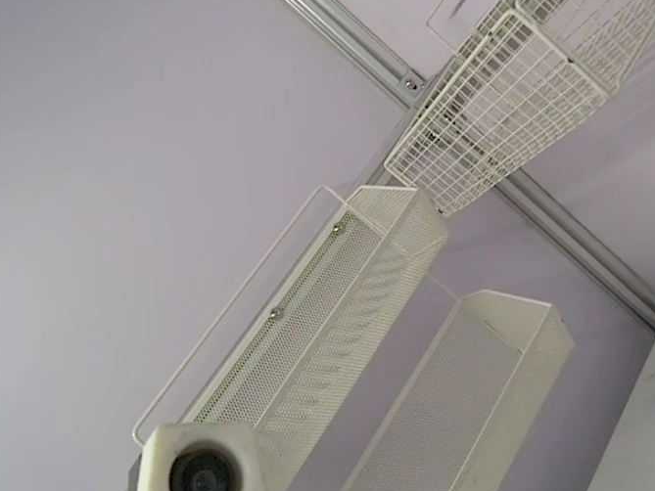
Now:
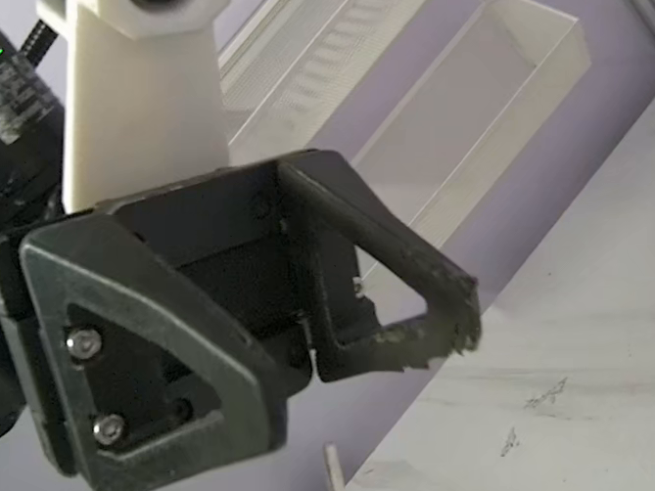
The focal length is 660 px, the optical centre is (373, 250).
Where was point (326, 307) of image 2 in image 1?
moved
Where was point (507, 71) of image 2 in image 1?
[494, 361]
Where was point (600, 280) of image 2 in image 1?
out of view
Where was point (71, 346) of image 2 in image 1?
moved
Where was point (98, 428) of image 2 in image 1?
moved
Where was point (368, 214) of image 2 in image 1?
moved
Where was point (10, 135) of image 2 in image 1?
moved
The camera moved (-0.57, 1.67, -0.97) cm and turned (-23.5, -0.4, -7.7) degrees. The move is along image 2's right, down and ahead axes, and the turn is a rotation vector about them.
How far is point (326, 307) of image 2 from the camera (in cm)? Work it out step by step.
Match in image 1: it moved, so can't triangulate
Depth by eye ≈ 19.9 cm
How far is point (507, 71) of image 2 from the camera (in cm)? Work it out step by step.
Match in image 1: (494, 361)
Lens distortion: small, but non-square pixels can throw off triangulation
Depth by eye ≈ 74.4 cm
